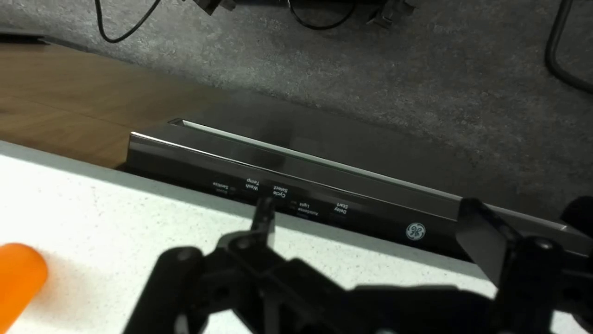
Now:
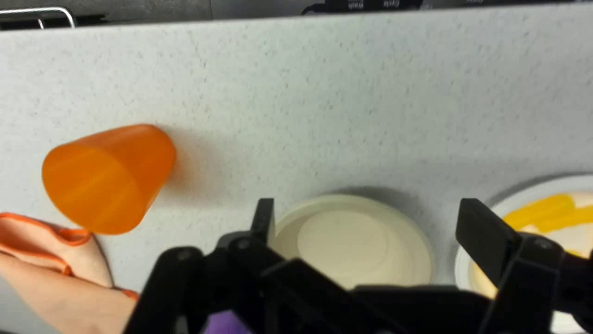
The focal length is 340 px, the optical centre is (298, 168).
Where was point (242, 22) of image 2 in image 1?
[143, 194]
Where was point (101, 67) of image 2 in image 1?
out of view
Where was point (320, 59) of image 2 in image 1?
[203, 239]
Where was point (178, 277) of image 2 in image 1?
on the gripper
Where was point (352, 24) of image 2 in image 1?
[233, 223]
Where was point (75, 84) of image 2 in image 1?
out of view
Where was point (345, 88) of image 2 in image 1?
hidden
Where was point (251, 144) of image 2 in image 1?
[125, 286]
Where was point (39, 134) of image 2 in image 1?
out of view
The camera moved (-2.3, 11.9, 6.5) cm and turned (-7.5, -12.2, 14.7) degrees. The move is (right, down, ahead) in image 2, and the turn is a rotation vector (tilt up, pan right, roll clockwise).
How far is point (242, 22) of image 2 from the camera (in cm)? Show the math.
In image 1: (143, 194)
Lens distortion: small
Without the rotation = (143, 194) rotated by (7.5, 12.2, -14.7) degrees = (229, 176)
Shift in y = 176 - 22 = 154 px
Pixels from centre = 176 - 168 = 8 px
Depth = (focal length × move down - pixels from centre × move ahead) / shift = (340 × 11.9 - 8 × 6.5) / 154 = (4046 - 52) / 154 = 3994 / 154 = 25.9 cm
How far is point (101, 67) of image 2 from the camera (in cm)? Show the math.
In image 1: out of view, so can't triangulate
Depth ≈ 28.8 cm
